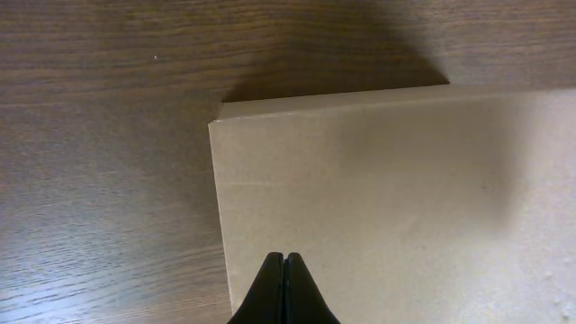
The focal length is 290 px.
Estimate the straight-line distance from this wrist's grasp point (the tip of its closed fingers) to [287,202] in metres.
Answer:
0.037

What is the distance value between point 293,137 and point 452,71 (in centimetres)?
18.8

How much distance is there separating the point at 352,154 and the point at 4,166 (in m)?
0.239

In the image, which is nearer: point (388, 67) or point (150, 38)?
point (150, 38)

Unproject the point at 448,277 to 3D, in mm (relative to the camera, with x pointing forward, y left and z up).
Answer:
(144, -79, -57)

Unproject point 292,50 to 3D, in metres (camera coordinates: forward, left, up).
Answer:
(0.214, -0.002, 0.082)

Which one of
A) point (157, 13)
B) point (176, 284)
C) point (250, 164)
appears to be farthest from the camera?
point (176, 284)

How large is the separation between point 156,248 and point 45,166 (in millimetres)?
100

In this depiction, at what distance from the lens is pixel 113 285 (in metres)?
0.242

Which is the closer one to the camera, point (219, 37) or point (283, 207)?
point (283, 207)

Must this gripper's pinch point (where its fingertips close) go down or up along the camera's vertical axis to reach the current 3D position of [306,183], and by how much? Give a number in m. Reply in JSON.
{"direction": "up", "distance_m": 0.025}

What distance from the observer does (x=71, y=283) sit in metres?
0.234

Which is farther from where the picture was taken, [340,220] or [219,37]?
[219,37]

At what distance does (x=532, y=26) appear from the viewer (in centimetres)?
24.2

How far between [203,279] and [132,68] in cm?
17.9

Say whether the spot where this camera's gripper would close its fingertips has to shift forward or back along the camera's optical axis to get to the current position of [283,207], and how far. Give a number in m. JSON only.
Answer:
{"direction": "forward", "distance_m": 0.033}

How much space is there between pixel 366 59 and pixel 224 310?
0.251 metres

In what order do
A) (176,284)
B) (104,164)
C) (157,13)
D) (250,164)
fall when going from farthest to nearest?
(176,284)
(104,164)
(157,13)
(250,164)

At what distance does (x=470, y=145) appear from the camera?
0.441ft

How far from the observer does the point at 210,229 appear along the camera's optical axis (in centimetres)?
24.3

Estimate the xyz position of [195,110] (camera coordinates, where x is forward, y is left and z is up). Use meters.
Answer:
(0.214, 0.069, 0.038)

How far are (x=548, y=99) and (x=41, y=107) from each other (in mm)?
296

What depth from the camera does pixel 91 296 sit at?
24.1 centimetres

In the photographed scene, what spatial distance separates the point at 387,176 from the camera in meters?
0.133

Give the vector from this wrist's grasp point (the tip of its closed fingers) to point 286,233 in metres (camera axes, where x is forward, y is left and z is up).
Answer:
(0.035, 0.000, 0.002)

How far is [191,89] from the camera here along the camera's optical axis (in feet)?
0.687

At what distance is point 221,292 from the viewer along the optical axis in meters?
0.262
